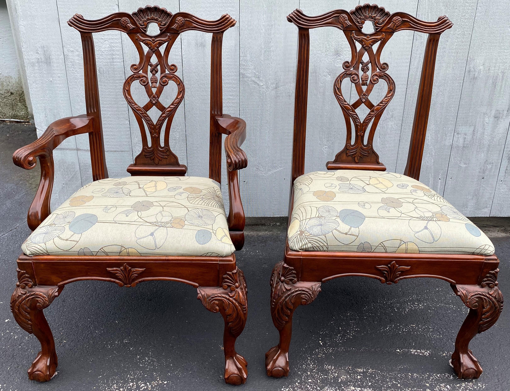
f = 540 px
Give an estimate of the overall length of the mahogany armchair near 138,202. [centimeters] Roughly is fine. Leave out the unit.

107

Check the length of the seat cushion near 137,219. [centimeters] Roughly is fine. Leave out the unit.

52

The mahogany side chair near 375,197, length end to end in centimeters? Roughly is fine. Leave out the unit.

106

